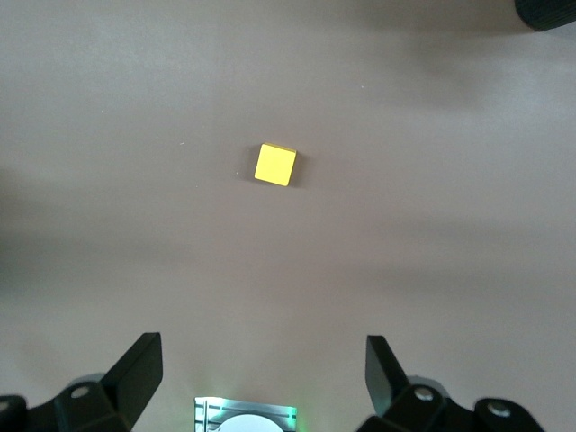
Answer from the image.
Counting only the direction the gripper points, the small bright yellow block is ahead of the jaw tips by 34.3 cm.
